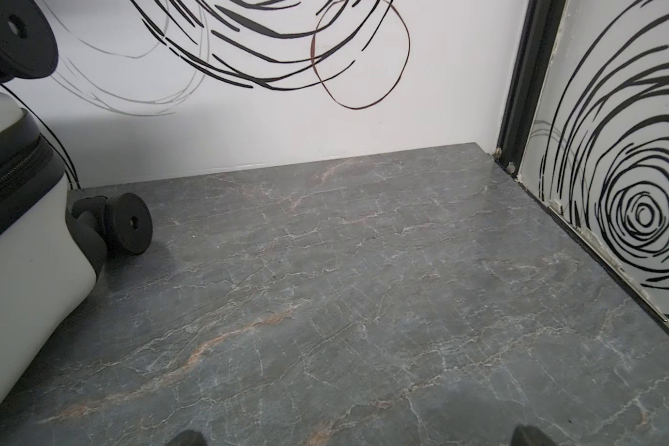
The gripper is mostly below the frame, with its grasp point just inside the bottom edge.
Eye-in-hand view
Input: To get the tool pointing straight at the suitcase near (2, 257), which way do I go and by how much?
Options: left 0.221m, then up 0.000m | right 0.221m, then up 0.000m
Output: left 0.221m, then up 0.000m
Input: How far must the end effector move forward until its tips are level with the suitcase?
Options: 0.207m | 0.114m | 0.376m | 0.684m
Output: 0.114m
